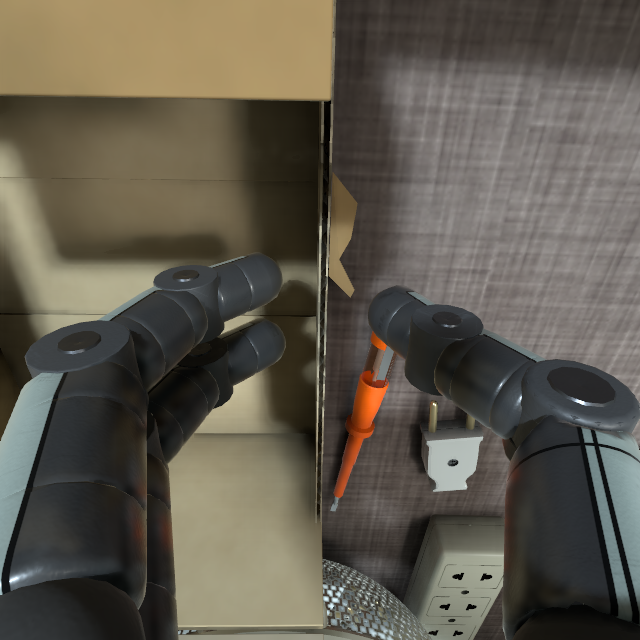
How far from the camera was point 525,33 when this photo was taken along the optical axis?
12.6 cm

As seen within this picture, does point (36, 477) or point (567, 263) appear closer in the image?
point (36, 477)

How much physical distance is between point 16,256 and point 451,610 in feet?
1.030

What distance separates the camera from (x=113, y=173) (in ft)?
0.464

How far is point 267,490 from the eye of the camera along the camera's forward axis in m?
0.178

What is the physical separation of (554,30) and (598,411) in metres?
0.122

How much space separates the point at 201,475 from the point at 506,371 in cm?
14.9

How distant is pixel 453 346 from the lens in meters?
0.097

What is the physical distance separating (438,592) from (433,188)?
242 millimetres

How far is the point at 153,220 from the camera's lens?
151 mm

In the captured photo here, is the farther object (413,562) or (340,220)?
(413,562)

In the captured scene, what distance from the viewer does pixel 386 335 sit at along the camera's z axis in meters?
0.118

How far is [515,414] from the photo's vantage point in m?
0.084

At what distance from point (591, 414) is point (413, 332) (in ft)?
0.141

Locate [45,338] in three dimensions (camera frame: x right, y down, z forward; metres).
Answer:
(-0.052, 0.004, 0.076)

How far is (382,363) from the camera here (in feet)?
0.564

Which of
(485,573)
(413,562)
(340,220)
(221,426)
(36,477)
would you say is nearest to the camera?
(36,477)

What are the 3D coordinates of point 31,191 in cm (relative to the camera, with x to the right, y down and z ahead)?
(-10.6, -4.7, 14.6)

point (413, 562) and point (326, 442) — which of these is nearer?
point (326, 442)

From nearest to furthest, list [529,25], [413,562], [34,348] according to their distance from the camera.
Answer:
[34,348], [529,25], [413,562]

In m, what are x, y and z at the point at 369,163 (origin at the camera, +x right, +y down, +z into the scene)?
(0.018, -0.057, 0.145)

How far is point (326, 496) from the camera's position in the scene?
0.240 meters

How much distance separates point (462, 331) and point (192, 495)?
140 mm
